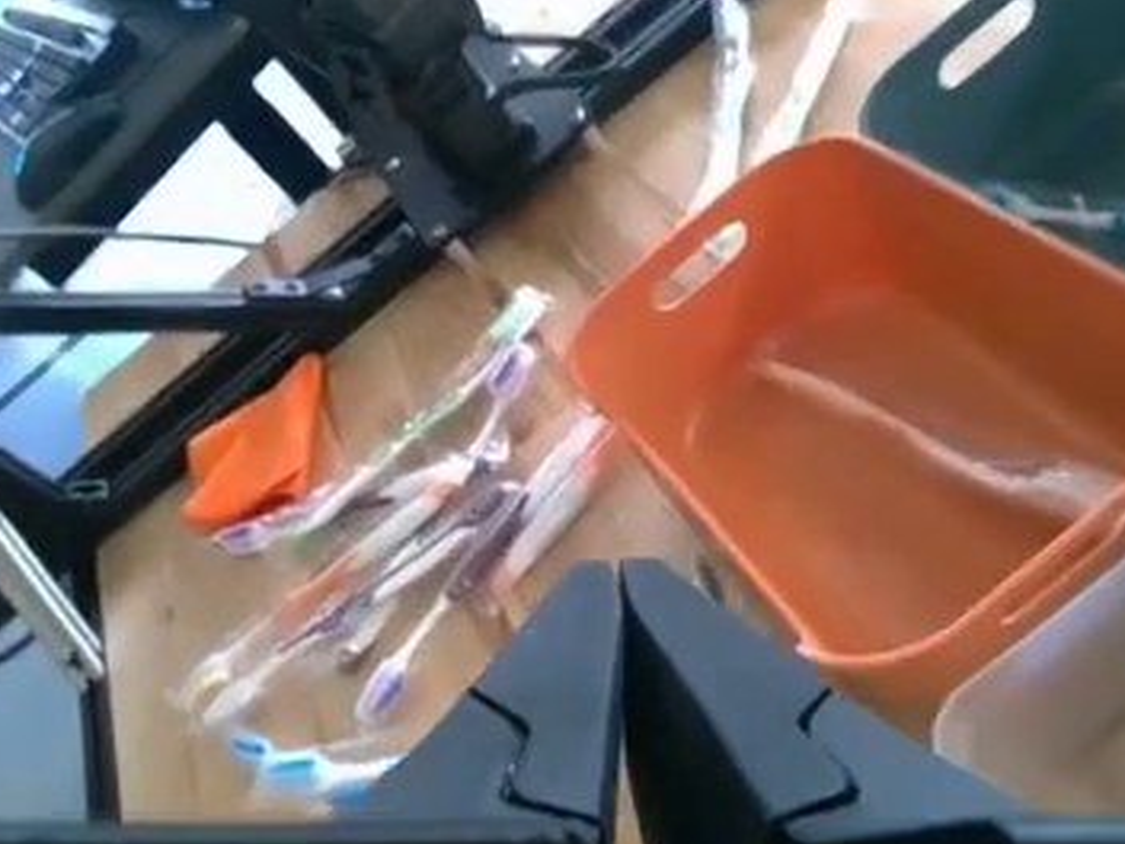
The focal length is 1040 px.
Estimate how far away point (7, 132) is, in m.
1.045
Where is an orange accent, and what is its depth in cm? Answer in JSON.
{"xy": [890, 289], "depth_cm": 43.4}
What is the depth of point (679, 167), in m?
0.574
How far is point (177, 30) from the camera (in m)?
0.979
